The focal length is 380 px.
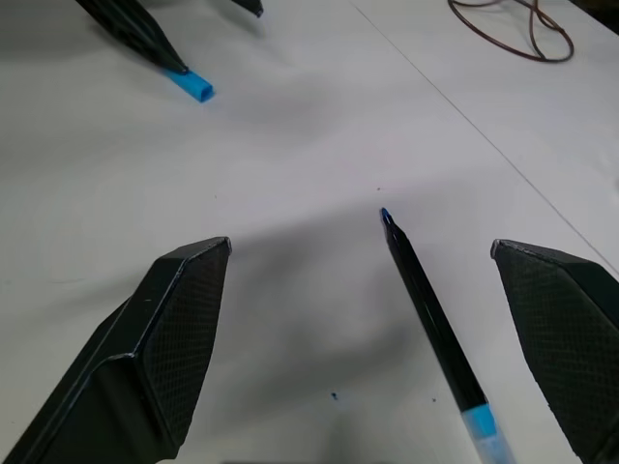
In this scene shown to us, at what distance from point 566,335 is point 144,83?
0.827ft

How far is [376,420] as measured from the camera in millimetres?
158

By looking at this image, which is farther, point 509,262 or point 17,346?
point 17,346

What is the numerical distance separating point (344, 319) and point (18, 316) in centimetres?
13.4

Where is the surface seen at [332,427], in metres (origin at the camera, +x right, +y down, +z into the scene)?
(0.011, 0.078, 0.151)

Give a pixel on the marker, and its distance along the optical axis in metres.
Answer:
(430,313), 0.188 metres

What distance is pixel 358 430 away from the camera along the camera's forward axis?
0.503ft

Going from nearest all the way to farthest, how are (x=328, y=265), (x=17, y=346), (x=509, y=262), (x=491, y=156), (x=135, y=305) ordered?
(x=135, y=305) < (x=509, y=262) < (x=17, y=346) < (x=328, y=265) < (x=491, y=156)

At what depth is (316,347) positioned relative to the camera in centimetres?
16.7

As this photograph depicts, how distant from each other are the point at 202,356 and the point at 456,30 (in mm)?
471

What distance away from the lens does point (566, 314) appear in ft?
0.236

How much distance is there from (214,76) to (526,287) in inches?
9.49

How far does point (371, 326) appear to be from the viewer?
183 mm

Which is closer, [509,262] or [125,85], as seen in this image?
[509,262]

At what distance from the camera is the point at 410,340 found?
0.604ft

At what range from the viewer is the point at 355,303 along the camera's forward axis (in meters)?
0.188

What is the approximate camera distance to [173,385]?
6.7 centimetres

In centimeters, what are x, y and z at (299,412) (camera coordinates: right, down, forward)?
(-0.2, 7.1, 15.0)
